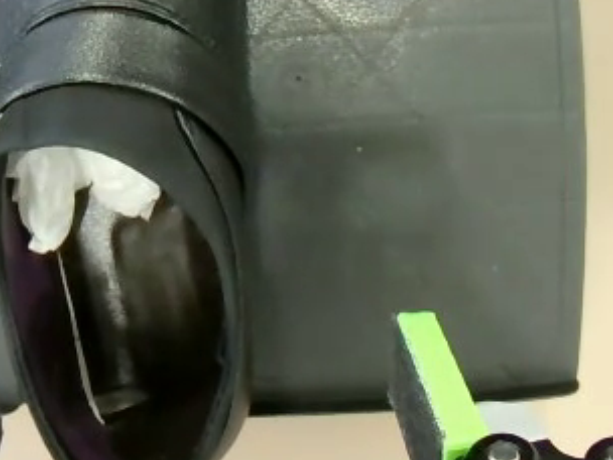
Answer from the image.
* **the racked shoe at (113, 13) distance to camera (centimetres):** 17.5
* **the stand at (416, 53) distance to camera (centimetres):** 25.5
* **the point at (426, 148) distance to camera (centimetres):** 26.3
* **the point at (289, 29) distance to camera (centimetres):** 25.5
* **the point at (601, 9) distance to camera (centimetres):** 34.4
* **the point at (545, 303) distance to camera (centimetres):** 27.4
